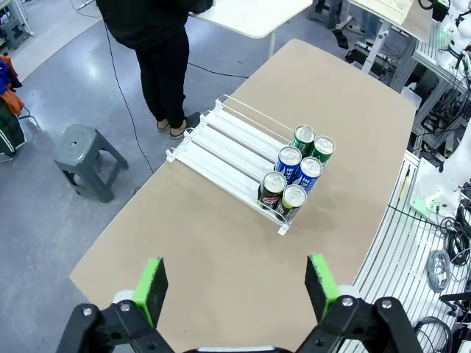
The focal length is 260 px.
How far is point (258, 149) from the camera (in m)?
0.743
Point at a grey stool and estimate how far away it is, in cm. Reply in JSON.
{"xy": [81, 145], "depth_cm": 128.6}
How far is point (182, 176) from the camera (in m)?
0.704
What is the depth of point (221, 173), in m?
0.707
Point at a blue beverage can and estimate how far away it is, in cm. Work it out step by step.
Location: (310, 170)
Edge pixels: (299, 167), (317, 179)
Span in the image = sqrt((317 - 299)^2 + (179 - 167)^2) = 22 px
Real span ≈ 4.7 cm
Depth = focal length * real span / span in the image = 260 * 4.7 / 22 = 55.5 cm
